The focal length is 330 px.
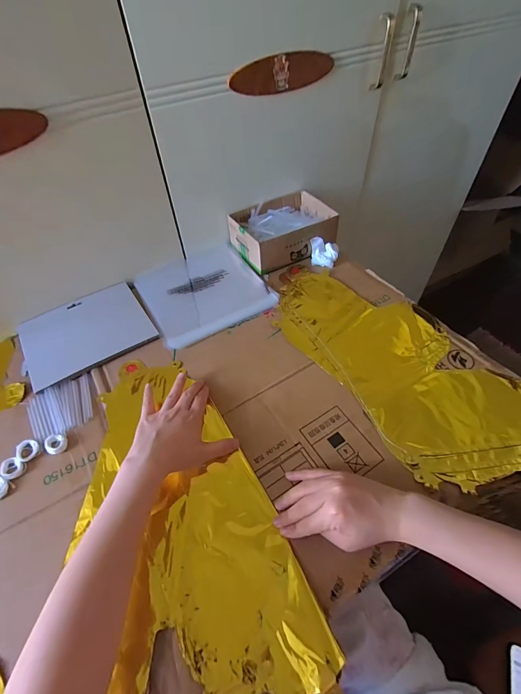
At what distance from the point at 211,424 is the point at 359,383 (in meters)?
0.22

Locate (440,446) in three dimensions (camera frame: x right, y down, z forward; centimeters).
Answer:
(22.9, 12.6, 42.3)

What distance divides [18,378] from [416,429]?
1.916ft

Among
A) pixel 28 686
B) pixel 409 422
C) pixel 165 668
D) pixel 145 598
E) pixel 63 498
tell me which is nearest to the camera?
pixel 28 686

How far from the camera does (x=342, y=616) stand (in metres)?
0.40

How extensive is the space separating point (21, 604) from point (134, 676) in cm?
13.1

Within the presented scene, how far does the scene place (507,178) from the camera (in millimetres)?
1351

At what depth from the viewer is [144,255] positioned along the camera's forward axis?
664 mm

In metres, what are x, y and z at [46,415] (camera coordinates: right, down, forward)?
(-0.298, 0.095, 0.464)

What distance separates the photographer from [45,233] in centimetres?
56.0

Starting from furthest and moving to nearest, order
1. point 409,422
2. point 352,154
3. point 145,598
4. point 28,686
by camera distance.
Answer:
point 352,154 → point 409,422 → point 145,598 → point 28,686

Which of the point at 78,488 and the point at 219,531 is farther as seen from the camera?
the point at 78,488

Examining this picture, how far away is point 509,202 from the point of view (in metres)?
1.38

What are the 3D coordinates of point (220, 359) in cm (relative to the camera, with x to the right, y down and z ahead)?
(-6.4, 2.0, 52.8)

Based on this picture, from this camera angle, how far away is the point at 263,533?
37.0 centimetres

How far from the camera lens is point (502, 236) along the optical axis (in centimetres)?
157.0

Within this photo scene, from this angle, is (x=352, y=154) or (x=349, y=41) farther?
(x=352, y=154)

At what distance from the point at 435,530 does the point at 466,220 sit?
1.45m

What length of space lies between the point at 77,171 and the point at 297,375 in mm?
486

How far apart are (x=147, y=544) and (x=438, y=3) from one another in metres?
1.67

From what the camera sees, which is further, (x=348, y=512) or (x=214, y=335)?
(x=214, y=335)

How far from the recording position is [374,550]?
35.7 cm

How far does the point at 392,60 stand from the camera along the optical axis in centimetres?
65.0
